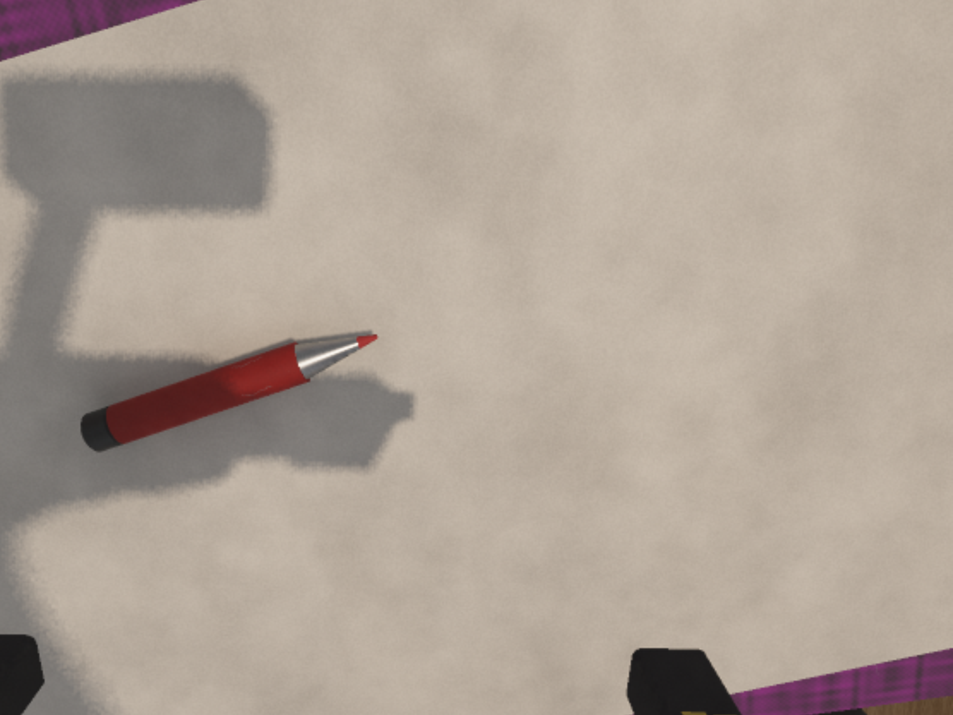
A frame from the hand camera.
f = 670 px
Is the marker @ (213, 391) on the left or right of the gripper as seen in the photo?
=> Left, no doubt.
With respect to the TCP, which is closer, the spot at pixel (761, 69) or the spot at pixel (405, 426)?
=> The spot at pixel (405, 426) is closer.
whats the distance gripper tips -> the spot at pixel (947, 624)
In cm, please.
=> I'd put it at 26.1 cm.
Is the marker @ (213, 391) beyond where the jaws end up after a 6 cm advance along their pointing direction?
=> Yes.
